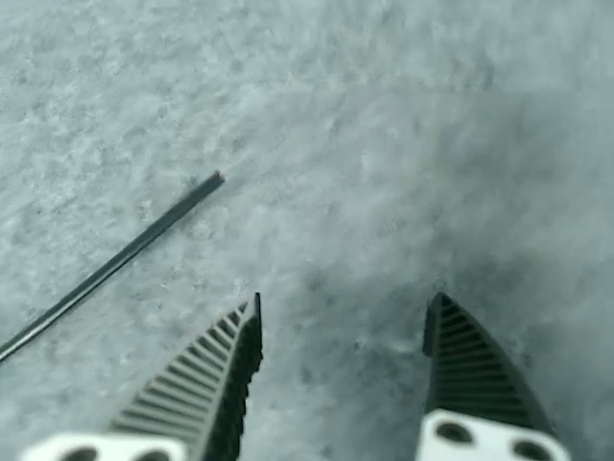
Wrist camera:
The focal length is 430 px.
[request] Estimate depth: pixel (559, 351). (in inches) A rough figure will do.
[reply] 5 inches.
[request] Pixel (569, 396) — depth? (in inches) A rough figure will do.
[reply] 5 inches.
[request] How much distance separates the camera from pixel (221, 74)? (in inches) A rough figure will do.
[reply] 8 inches.
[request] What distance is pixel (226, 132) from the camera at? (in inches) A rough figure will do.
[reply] 8 inches.
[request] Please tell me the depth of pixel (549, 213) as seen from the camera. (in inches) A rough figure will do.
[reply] 6 inches.
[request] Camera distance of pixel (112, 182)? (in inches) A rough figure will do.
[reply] 8 inches.
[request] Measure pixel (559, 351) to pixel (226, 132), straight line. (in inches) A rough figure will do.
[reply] 6 inches.
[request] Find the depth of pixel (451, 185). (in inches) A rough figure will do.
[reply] 6 inches.
